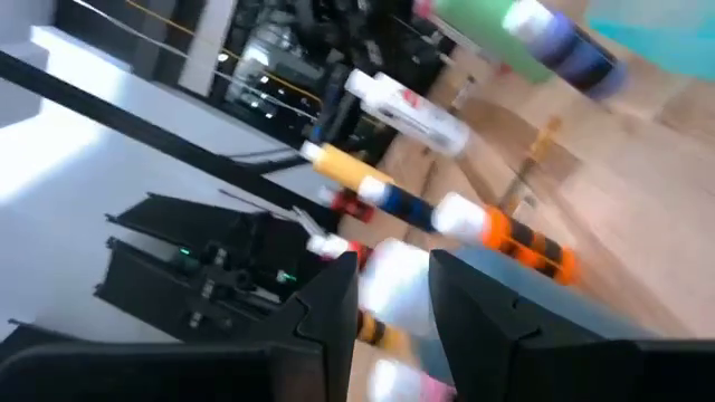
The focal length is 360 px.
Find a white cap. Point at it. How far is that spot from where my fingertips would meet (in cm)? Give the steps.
Where the fingertips would meet: at (399, 261), depth ≈ 10.9 cm
White cap: at (458, 216), depth ≈ 21.8 cm
Forward = object depth - fingertip depth = 21.8 - 10.9 = 10.9 cm
Right of the fingertips ≈ 4.6 cm
Down from the fingertips ≈ -0.9 cm
Straight-line distance = sqrt(forward^2 + right^2 + down^2) = sqrt(10.9^2 + 4.6^2 + (-0.9)^2) = 11.9 cm
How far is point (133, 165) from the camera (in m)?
3.05
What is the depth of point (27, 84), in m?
0.66
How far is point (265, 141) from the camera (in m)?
3.48
